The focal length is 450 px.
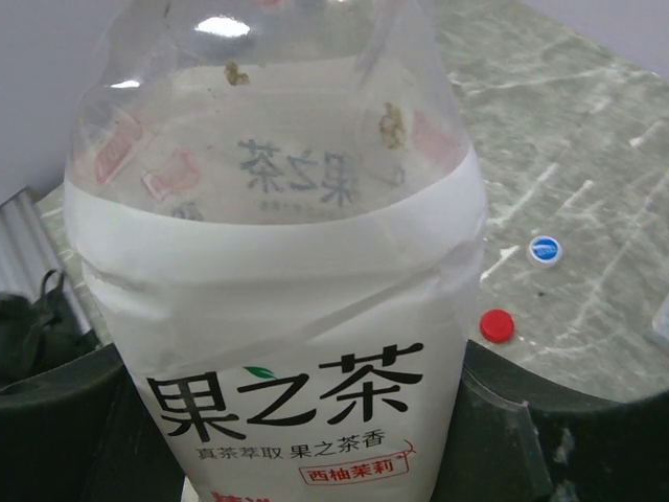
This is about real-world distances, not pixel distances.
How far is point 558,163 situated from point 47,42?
634 millimetres

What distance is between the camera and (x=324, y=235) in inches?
2.53

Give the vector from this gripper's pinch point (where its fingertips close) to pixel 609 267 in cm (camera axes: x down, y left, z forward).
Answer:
(-0.2, -28.4, 30.7)

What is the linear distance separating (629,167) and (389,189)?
53.5 cm

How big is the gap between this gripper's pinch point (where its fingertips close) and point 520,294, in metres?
0.372

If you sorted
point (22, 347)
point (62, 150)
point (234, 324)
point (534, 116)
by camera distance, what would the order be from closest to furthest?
point (234, 324), point (22, 347), point (534, 116), point (62, 150)

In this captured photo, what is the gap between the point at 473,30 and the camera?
617 mm

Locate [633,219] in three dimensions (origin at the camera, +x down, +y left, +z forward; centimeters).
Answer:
(-3.3, -30.9, 47.1)

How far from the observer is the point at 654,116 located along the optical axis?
513 millimetres

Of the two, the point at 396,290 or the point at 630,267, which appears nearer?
the point at 396,290

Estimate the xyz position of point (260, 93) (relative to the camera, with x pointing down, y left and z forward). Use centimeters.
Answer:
(-2.3, 1.1, 6.6)

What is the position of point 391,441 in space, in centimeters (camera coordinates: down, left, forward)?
(3.5, -1.0, 8.3)

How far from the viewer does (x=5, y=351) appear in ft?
1.359

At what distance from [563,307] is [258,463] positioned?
0.437m

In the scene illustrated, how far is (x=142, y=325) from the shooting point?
6.9 cm

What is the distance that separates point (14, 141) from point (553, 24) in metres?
0.744

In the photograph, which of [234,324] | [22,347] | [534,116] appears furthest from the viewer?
[534,116]

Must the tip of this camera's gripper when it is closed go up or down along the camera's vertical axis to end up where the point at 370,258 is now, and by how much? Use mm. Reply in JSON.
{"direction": "up", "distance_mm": 17}

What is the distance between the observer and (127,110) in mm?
70

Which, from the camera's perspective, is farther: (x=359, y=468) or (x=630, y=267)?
(x=630, y=267)

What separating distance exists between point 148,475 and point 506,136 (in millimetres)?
542

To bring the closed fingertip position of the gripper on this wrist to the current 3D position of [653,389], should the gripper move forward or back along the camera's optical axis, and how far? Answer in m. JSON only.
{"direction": "forward", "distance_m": 0.257}

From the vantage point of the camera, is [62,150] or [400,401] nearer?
[400,401]

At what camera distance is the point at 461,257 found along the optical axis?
0.072 meters

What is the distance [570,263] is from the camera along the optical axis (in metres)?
0.466

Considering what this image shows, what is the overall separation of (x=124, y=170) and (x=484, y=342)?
437 mm

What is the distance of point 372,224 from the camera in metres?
0.065
